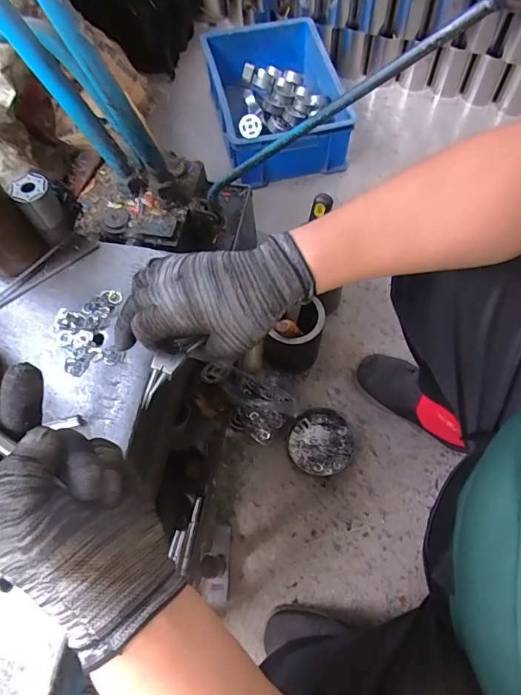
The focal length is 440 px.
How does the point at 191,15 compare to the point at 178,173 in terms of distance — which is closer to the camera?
the point at 178,173

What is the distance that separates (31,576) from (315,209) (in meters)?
0.617

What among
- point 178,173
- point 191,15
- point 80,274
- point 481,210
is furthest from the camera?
point 191,15

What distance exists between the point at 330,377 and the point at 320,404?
2.54 inches

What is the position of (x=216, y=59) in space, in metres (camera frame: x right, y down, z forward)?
(-0.112, -0.758, 1.199)

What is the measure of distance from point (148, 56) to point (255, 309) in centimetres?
120.8

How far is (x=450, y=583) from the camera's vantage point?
0.384 m

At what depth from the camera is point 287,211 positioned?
45.02 inches

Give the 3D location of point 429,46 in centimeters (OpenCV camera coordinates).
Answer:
(13.6, -23.9, 35.3)

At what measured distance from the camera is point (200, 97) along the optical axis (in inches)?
50.79

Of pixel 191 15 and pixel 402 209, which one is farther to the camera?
pixel 191 15

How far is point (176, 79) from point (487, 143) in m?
1.248

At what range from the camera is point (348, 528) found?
776mm

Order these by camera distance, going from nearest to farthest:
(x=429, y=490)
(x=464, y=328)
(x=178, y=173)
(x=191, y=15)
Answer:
(x=464, y=328) < (x=178, y=173) < (x=429, y=490) < (x=191, y=15)

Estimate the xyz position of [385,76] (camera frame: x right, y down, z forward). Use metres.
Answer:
(0.111, -0.237, 0.391)

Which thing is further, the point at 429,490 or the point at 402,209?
the point at 429,490

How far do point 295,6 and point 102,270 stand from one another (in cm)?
121.1

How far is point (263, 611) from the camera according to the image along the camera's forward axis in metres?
0.728

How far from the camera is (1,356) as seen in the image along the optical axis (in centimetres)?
46.2

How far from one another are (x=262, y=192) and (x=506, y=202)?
0.832 m

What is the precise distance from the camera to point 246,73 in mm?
1082

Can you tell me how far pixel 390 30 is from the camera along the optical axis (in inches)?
45.36

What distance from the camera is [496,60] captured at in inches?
42.80
